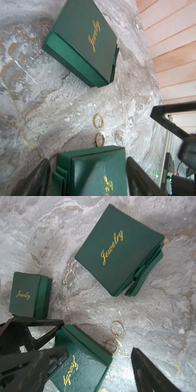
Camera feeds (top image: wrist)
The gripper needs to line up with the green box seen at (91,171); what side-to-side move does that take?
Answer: 0.3 centimeters right
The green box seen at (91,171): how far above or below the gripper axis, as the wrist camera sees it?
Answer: 0.7 centimeters down
